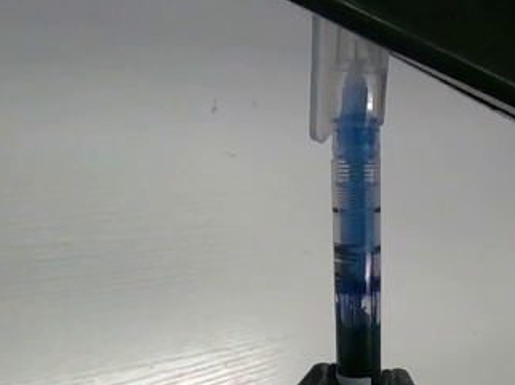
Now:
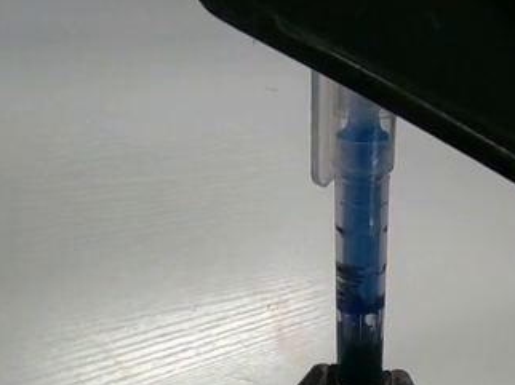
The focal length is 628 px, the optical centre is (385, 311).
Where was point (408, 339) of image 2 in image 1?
out of view
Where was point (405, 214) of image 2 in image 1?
hidden
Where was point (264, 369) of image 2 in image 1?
out of view
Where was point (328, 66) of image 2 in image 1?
moved
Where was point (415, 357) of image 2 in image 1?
out of view
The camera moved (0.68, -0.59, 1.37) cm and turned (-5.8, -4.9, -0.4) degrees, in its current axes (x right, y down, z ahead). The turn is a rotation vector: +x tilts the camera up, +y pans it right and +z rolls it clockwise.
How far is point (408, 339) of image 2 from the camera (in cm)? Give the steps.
Same point in image 1: out of view, so can't triangulate
Estimated depth: about 47.9 cm
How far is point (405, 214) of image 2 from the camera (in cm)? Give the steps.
Same point in image 1: hidden, so can't triangulate
Estimated depth: about 52.8 cm
